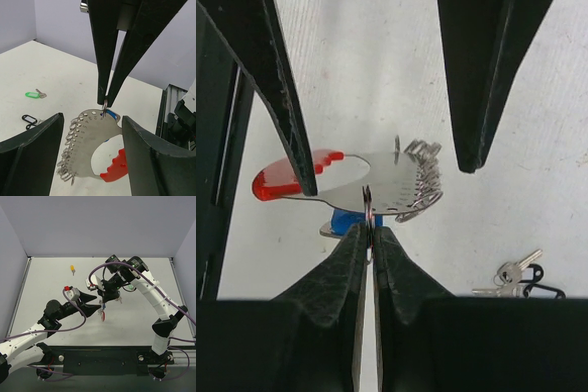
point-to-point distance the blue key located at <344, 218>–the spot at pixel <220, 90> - 0.32 metres
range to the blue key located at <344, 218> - 0.15 metres
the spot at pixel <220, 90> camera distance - 0.40 metres
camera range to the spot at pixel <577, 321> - 0.03 metres
